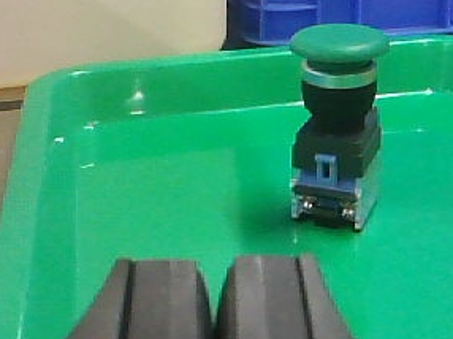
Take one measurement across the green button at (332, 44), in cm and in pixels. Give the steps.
Physical size ≈ 3.5 cm
Endpoints: (290, 44), (387, 44)
Size in the image = 387 − 290 = 97 px
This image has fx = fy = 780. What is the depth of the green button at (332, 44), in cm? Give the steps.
Distance from the camera = focal length × physical size / size in the image = 780 × 3.5 / 97 = 28.1 cm
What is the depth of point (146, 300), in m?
0.098
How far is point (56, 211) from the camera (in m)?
0.302
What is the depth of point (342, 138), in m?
0.295
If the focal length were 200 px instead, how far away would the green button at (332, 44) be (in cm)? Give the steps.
Distance from the camera = focal length × physical size / size in the image = 200 × 3.5 / 97 = 7.2 cm
